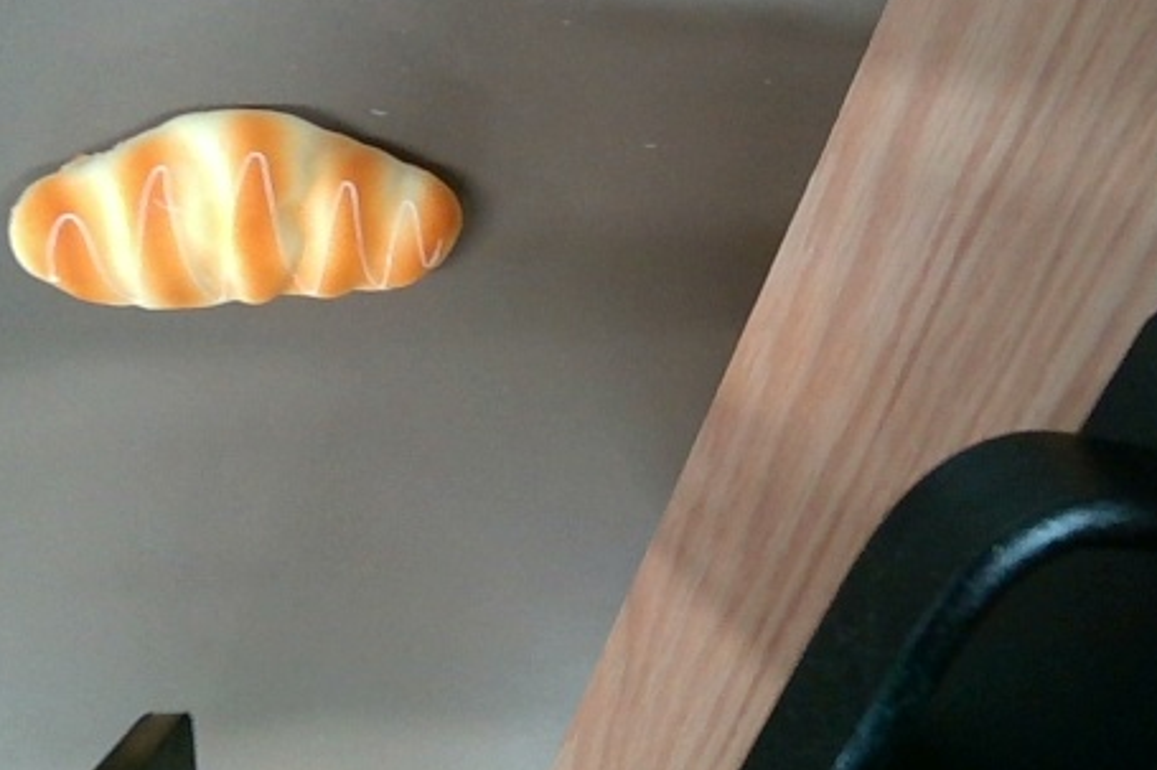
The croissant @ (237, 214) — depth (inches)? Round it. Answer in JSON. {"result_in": 12}
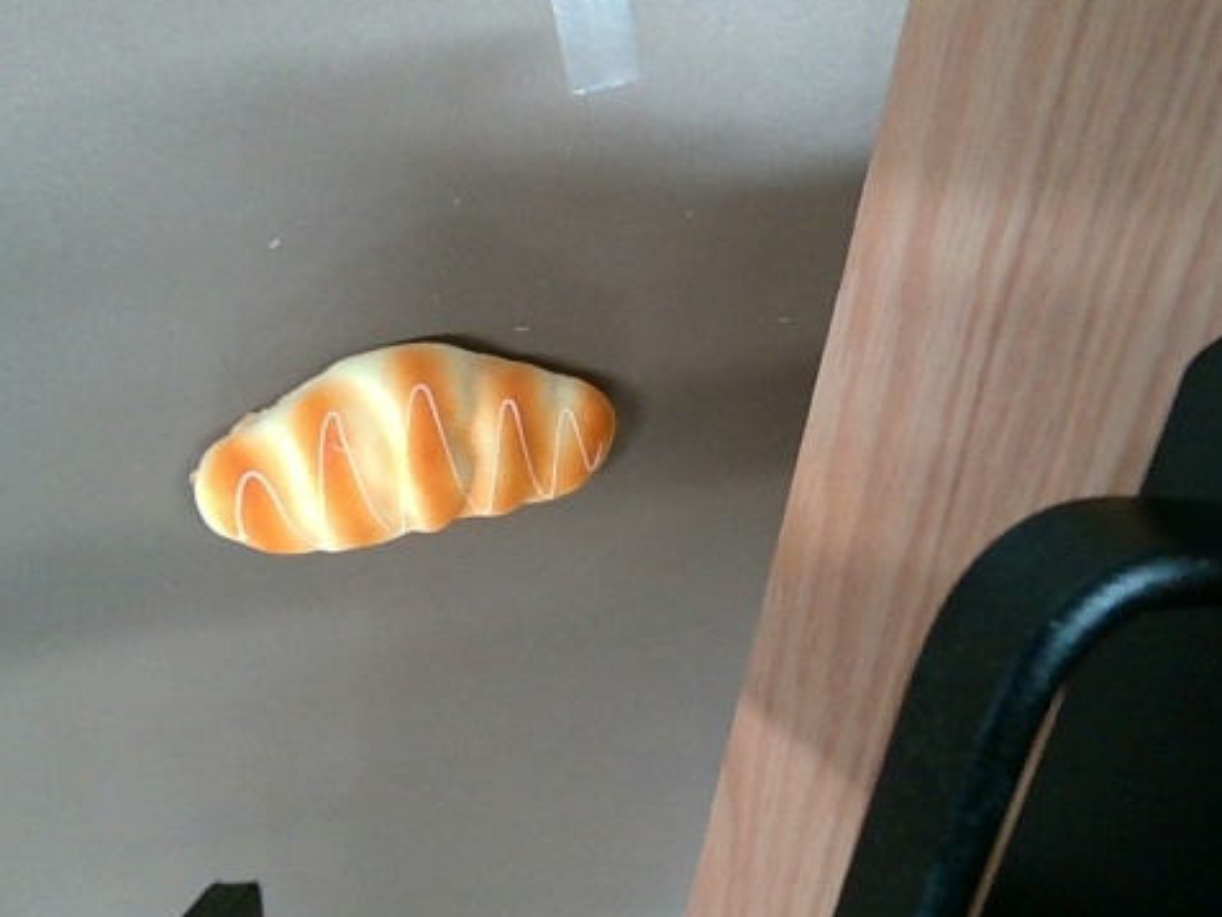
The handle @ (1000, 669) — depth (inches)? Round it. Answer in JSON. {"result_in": 4}
